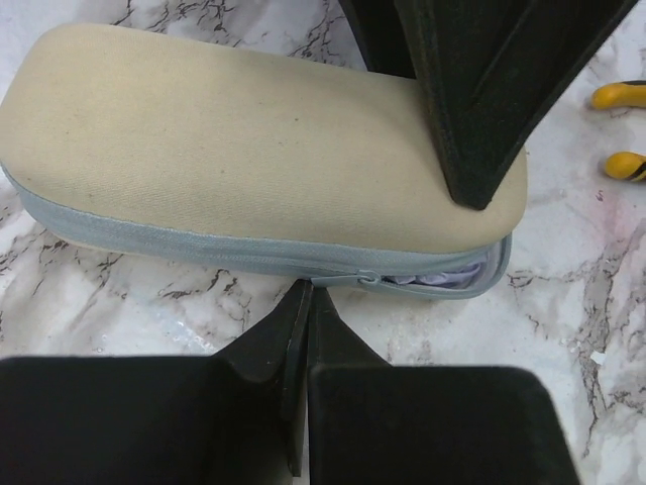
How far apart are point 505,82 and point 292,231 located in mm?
76

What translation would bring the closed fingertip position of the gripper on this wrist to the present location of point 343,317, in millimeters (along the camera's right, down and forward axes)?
(14, 11, 18)

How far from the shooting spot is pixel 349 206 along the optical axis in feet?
0.40

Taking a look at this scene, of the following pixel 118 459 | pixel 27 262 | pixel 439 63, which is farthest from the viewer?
pixel 27 262

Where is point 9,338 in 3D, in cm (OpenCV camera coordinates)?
(-11.7, 3.4, 14.4)

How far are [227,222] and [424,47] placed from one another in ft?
0.24

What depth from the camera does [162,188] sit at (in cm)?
11.1

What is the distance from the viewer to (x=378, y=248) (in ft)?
0.42

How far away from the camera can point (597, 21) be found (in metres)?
0.10

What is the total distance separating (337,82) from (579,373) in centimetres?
16.7

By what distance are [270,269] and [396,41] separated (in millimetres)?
101

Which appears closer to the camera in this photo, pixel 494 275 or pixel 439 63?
pixel 439 63

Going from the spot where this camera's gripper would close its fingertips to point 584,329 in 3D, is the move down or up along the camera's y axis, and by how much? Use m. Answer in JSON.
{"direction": "down", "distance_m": 0.020}

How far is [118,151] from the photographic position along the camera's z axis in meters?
0.11

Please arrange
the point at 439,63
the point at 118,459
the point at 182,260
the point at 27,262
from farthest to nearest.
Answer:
1. the point at 27,262
2. the point at 182,260
3. the point at 439,63
4. the point at 118,459

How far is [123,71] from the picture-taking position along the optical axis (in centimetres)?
11.7

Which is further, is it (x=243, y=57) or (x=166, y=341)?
(x=166, y=341)

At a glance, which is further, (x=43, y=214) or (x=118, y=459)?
(x=43, y=214)

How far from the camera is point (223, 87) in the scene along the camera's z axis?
120 millimetres

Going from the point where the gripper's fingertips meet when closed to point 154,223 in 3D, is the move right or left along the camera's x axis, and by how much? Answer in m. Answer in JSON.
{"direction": "left", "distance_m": 0.043}

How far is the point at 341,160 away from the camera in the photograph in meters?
0.12

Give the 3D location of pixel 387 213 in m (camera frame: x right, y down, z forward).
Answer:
(0.019, -0.011, 0.124)

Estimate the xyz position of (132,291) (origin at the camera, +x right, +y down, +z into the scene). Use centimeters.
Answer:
(-7.6, 1.7, 15.5)

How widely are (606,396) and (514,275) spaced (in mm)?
68

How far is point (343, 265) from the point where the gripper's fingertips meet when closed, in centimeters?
2.4

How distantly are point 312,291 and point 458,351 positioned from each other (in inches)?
3.16

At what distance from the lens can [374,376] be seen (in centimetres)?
3.3
